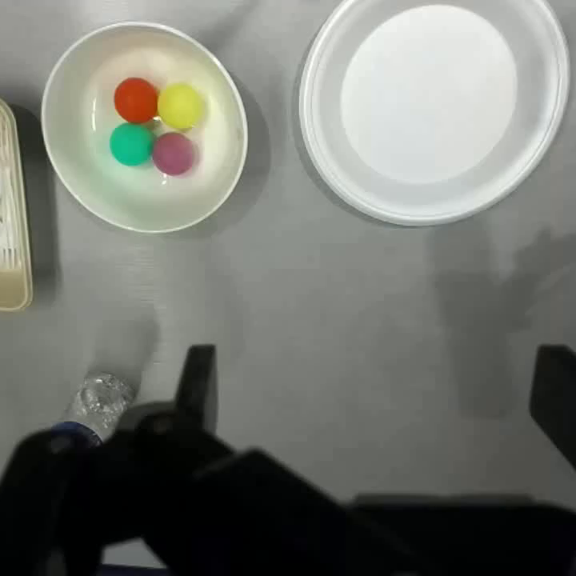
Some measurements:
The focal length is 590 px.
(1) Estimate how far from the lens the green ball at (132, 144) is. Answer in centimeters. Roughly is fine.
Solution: around 53 cm
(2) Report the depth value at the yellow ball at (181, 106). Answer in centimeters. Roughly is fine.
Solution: around 51 cm
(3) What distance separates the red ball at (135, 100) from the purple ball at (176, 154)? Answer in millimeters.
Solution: around 57 mm
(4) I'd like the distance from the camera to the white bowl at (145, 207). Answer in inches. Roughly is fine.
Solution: around 22 in
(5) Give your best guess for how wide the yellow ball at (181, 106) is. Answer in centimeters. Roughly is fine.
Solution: around 4 cm
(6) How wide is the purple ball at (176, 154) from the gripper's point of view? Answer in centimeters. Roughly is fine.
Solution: around 4 cm
